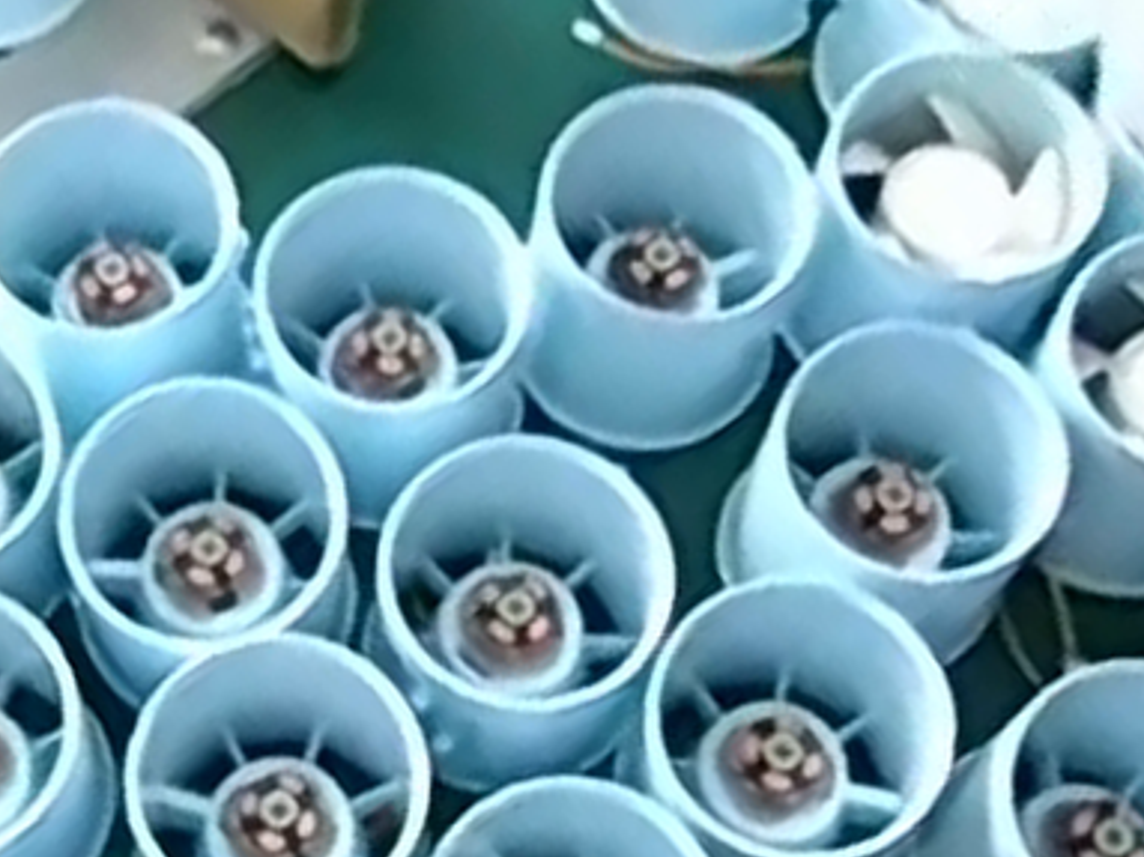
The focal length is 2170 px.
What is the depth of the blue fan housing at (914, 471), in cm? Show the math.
Opposite edges: (719, 573), (1065, 433)
Physical size ≈ 7.0 cm
Apparent size = sqrt((1065 - 719)^2 + (573 - 433)^2) = 373 px
Distance = focal length * physical size / apparent size = 2170 * 7.0 / 373 = 40.7 cm
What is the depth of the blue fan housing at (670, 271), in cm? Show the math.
Opposite edges: (668, 84), (668, 456)
Physical size ≈ 7.3 cm
Apparent size = 456 - 84 = 372 px
Distance = focal length * physical size / apparent size = 2170 * 7.3 / 372 = 42.6 cm
